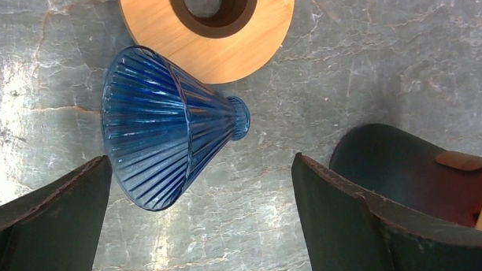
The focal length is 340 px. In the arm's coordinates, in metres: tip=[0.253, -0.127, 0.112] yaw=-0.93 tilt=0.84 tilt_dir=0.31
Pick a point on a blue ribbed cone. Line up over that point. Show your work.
Blue ribbed cone: pixel (171, 121)
Where the gripper would land: (185, 154)
Offset right in the image ≈ -0.004 m
Offset up in the image ≈ 0.015 m
Image right, in the arm's axes = (cos(yaw), sin(yaw)) = (cos(-0.93), sin(-0.93)) = (0.598, -0.802)
Image up, in the arm's axes = (-sin(yaw), cos(yaw)) = (0.802, 0.598)
Move = offset right × image right + offset up × image up = -0.004 × (0.598, -0.802) + 0.015 × (0.802, 0.598) = (0.010, 0.012) m
Goal = tip + move = (0.253, -0.127) + (0.010, 0.012) = (0.263, -0.115) m
Distance to move = √(0.010² + 0.012²) = 0.016 m
Lined up already (within 0.02 m)? 0.016 < 0.02, so yes
